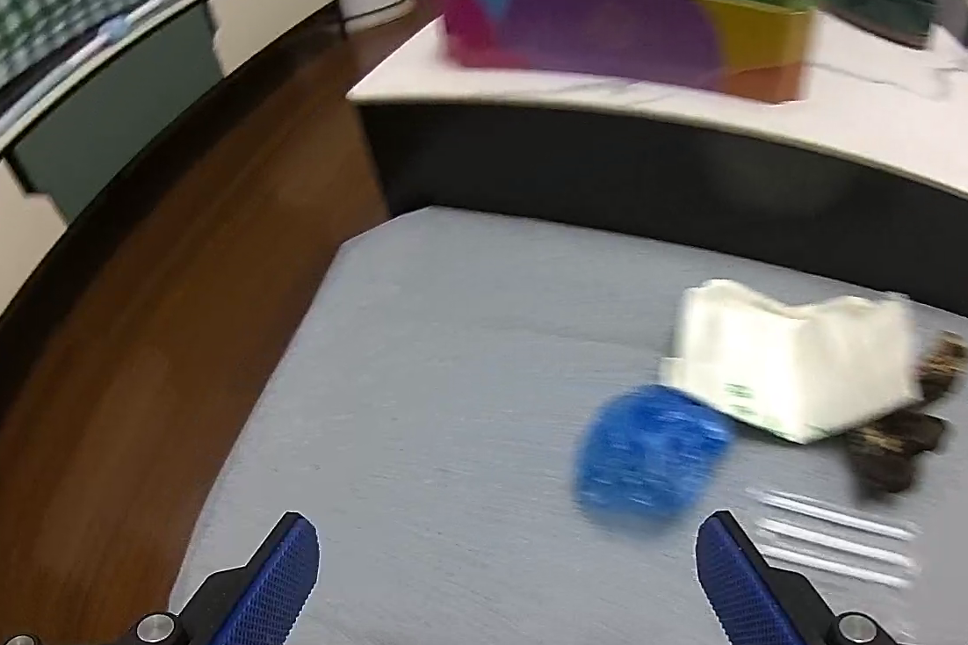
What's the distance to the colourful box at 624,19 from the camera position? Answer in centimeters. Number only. 26.1
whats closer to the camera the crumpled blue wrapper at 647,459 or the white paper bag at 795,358 crumpled blue wrapper
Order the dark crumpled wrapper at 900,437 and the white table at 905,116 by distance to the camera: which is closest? dark crumpled wrapper
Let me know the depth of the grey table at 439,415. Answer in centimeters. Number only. 28.8
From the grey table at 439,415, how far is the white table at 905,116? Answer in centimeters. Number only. 37.6
